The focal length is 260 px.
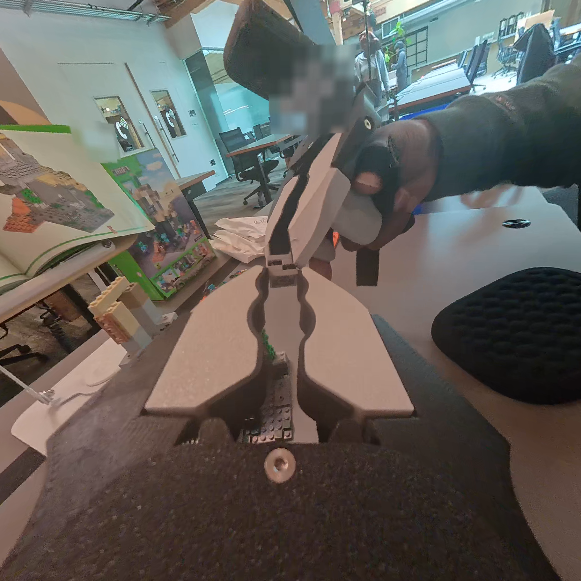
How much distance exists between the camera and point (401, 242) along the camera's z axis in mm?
481

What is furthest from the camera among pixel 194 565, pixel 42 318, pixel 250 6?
pixel 42 318

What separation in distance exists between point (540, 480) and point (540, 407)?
0.058 m

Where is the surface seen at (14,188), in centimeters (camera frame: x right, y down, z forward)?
(-31.8, -11.8, 28.7)

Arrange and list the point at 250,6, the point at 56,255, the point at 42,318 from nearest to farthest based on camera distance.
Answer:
1. the point at 250,6
2. the point at 56,255
3. the point at 42,318

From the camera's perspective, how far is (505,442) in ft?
0.639

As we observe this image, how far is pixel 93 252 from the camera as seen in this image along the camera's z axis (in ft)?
1.104

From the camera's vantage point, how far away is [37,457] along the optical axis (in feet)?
0.990

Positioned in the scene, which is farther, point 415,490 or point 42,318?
point 42,318

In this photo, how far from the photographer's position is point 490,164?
22.5 cm

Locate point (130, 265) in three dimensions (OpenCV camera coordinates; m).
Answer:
(-0.314, -0.050, 0.496)

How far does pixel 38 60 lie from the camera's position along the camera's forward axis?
3.309 metres

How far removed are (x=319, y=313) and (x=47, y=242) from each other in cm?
35.3

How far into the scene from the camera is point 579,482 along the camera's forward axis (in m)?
0.175

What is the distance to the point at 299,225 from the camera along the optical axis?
139 millimetres

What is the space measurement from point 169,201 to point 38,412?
16.81 inches

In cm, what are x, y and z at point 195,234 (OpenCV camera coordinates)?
(-23.0, -13.6, 61.3)

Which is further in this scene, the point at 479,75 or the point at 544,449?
the point at 479,75

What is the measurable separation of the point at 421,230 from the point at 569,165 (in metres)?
0.263

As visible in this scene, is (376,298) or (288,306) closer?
(376,298)

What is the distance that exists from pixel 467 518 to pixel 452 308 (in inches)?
11.63

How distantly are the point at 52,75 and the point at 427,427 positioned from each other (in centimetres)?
561.8

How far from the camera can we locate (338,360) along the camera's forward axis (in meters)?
0.077
